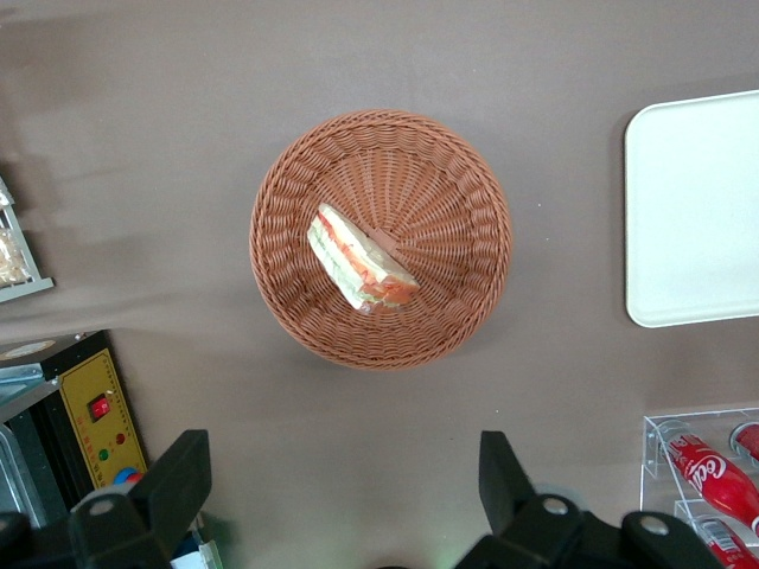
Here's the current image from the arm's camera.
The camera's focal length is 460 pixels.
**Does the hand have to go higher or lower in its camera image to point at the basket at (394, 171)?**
up

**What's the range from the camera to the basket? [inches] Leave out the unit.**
21.1

